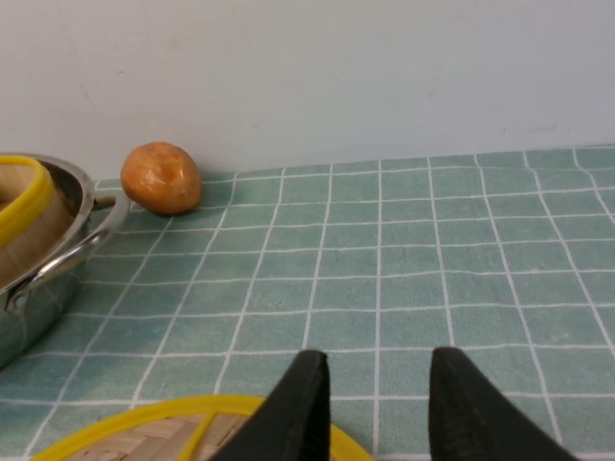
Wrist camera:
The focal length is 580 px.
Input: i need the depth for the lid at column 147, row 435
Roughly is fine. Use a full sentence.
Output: The depth of the lid at column 147, row 435 is 31 centimetres.
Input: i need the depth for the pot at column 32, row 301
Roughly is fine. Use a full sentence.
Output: The depth of the pot at column 32, row 301 is 38 centimetres.
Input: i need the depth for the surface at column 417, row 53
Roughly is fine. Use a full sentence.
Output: The depth of the surface at column 417, row 53 is 50 centimetres.
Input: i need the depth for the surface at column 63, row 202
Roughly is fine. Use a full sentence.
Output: The depth of the surface at column 63, row 202 is 44 centimetres.
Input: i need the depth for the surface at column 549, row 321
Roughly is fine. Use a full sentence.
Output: The depth of the surface at column 549, row 321 is 34 centimetres.
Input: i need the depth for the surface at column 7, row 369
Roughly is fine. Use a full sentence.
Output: The depth of the surface at column 7, row 369 is 39 centimetres.
